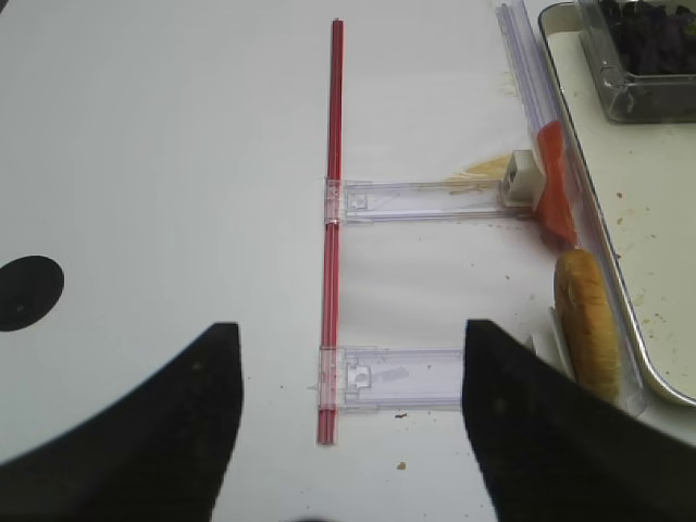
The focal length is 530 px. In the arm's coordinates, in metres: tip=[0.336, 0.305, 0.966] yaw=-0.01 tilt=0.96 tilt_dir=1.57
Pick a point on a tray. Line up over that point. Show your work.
Tray: pixel (653, 218)
Where the gripper would land: (356, 496)
Gap right in the image ≈ 0.214 m
Gap up in the image ≈ 0.176 m
Image right, in the arm's axes = (cos(yaw), sin(yaw)) = (cos(-0.01), sin(-0.01)) = (1.000, -0.010)
Image up, in the arm's axes = (-sin(yaw), cos(yaw)) = (0.010, 1.000)
Move = gap right · image right + gap up · image up = 0.214 · (1.000, -0.010) + 0.176 · (0.010, 1.000) = (0.216, 0.174) m
New position = tip + move = (0.336, 0.305) + (0.216, 0.174) = (0.552, 0.479) m
Distance to move = √(0.216² + 0.174²) = 0.277 m
Lined up to begin with (within 0.02 m)? 0.277 ≥ 0.02, so no
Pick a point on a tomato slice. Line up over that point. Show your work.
Tomato slice: pixel (556, 178)
Where the gripper would land: (356, 496)
Gap right in the image ≈ 0.134 m
Gap up in the image ≈ 0.180 m
Image right, in the arm's axes = (cos(yaw), sin(yaw)) = (cos(-0.01), sin(-0.01)) = (1.000, -0.010)
Image up, in the arm's axes = (-sin(yaw), cos(yaw)) = (0.010, 1.000)
Move = gap right · image right + gap up · image up = 0.134 · (1.000, -0.010) + 0.180 · (0.010, 1.000) = (0.136, 0.179) m
New position = tip + move = (0.336, 0.305) + (0.136, 0.179) = (0.472, 0.484) m
Distance to move = √(0.136² + 0.179²) = 0.225 m
Lined up to begin with (within 0.02 m)? 0.225 ≥ 0.02, so no
